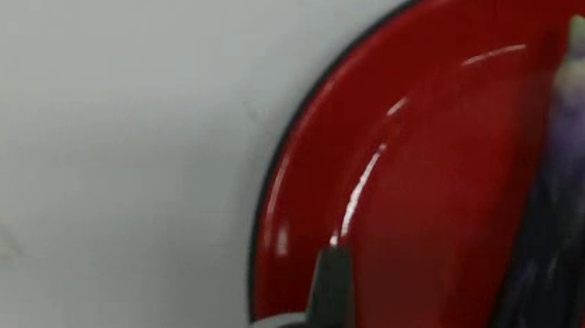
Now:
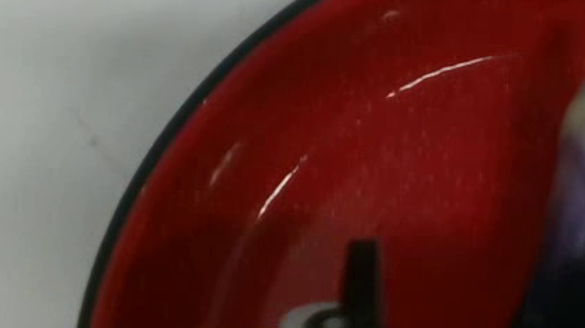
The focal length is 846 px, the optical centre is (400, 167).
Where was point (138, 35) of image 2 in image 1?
[279, 49]
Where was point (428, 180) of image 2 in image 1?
[469, 131]
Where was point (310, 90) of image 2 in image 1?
[392, 73]
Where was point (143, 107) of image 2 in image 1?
[283, 94]
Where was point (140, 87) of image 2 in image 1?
[281, 82]
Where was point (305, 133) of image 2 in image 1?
[389, 102]
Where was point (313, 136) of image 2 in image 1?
[394, 104]
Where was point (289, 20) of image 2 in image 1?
[379, 28]
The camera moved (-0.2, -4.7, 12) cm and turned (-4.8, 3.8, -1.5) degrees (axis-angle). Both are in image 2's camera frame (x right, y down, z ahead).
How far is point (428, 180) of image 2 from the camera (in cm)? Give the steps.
Match in image 1: (469, 131)
Lens distortion: small
With the camera's turn undone = (469, 131) rotated by (4.8, -3.8, 1.5) degrees = (415, 61)
Parallax in y = 61 - 180 = -119 px
Pixels from centre = 61 - 167 = -106 px
Depth = (focal length * move down - pixels from centre * move ahead) / parallax = (846 * (-4.7) - (-106) * 12) / (-119) = (-3976.2 - (-1272)) / (-119) = -2704.2 / (-119) = 22.7 cm
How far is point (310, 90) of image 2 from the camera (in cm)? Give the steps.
Match in image 1: (392, 73)
Lens distortion: small
With the camera's turn undone = (392, 73) rotated by (4.8, -3.8, 1.5) degrees = (339, -1)
Parallax in y = -1 - 90 = -91 px
Pixels from centre = -1 - 167 = -168 px
Depth = (focal length * move down - pixels from centre * move ahead) / parallax = (846 * (-4.7) - (-168) * 12) / (-91) = (-3976.2 - (-2016)) / (-91) = -1960.2 / (-91) = 21.5 cm
